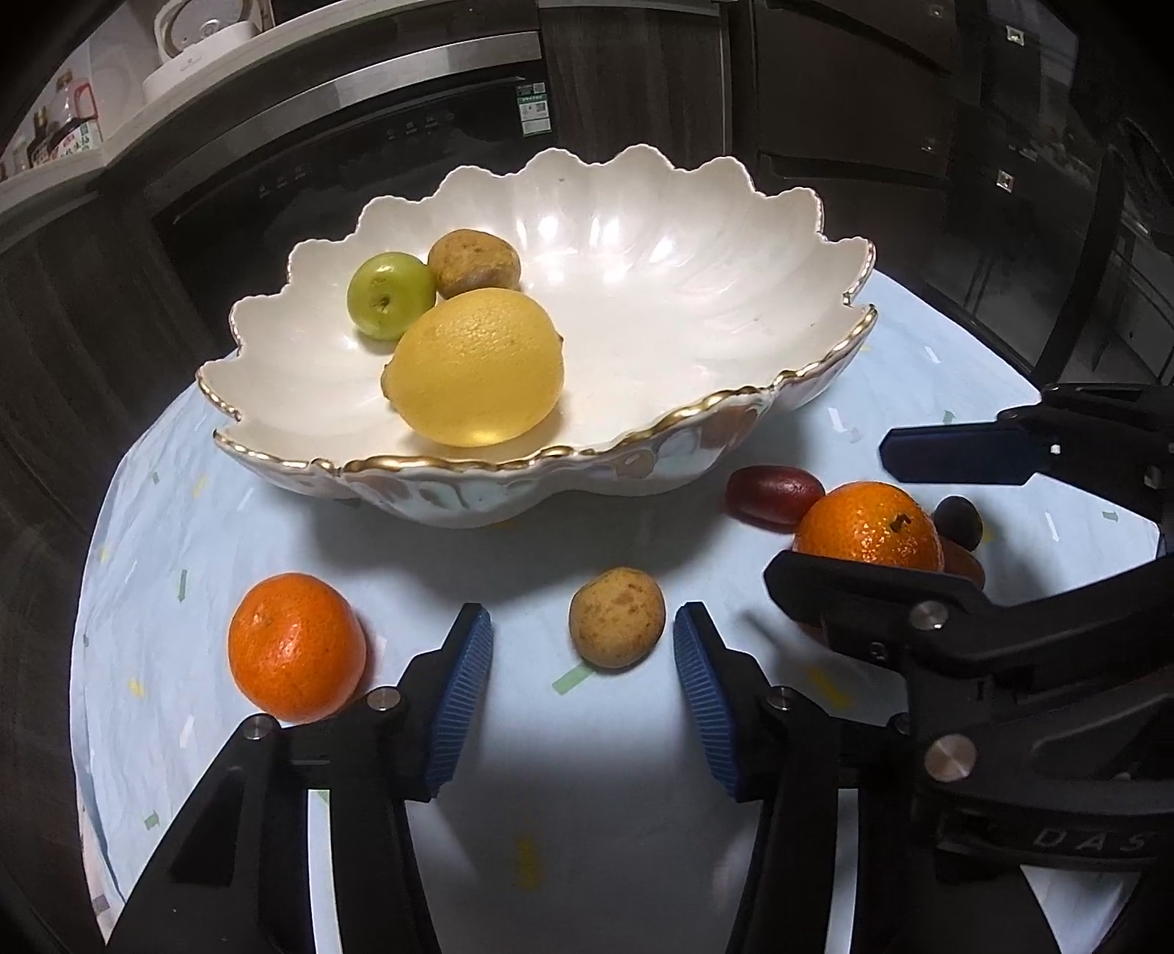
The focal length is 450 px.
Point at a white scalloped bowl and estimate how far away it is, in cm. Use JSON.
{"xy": [698, 299], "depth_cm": 21.3}
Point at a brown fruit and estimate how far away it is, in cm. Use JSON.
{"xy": [772, 494], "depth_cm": 13.4}
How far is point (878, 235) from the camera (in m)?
0.729
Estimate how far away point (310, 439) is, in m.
0.145
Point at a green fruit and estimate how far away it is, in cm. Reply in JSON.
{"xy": [393, 286], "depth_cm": 19.3}
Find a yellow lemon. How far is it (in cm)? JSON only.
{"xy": [475, 372], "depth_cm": 12.9}
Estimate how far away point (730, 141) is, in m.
0.596
